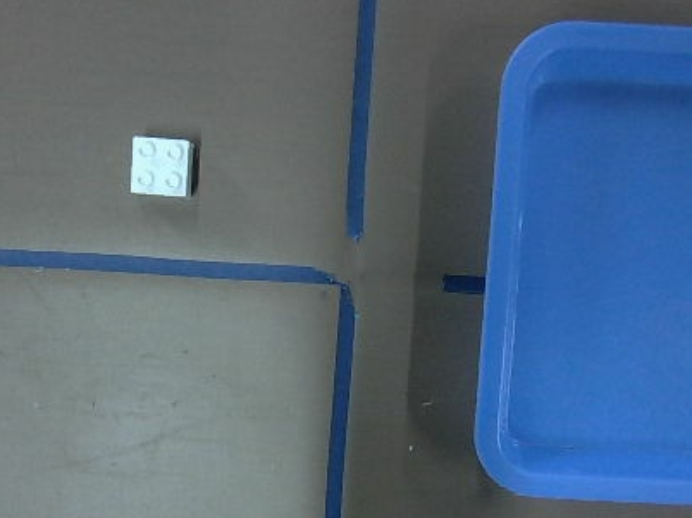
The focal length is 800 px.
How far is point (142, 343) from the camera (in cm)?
48.6
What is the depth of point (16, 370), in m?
0.488
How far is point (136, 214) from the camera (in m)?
0.477
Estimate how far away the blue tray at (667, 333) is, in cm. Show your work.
Actual size ≈ 26.4 cm
Opposite edges: (660, 500), (681, 28)
Size in pixels = sqrt((681 - 660)^2 + (500 - 28)^2) = 472 px
Depth = focal length * actual size / size in pixels = 800 * 26.4 / 472 = 44.7 cm
